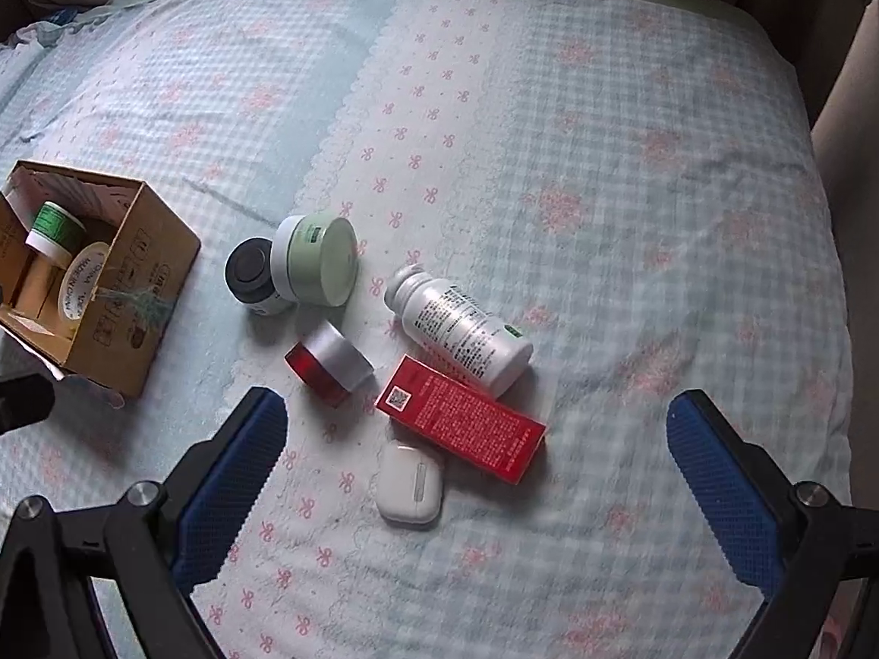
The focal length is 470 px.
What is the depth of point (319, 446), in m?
0.310
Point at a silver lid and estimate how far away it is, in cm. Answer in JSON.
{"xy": [330, 361], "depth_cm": 29.4}
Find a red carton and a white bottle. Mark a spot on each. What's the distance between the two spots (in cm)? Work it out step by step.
Red carton: at (461, 417), depth ~ 27.8 cm
White bottle: at (461, 329), depth ~ 29.7 cm
Difference across the image ~ 5.2 cm
Depth difference = 29.7 - 27.8 = 1.9 cm
Straight-line distance = sqrt(difference across the image**2 + depth difference**2) = sqrt(5.2**2 + 1.9**2) = 5.5 cm
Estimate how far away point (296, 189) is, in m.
0.413
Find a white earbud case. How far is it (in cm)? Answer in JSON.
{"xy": [408, 485], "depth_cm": 28.1}
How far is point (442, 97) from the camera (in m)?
0.451
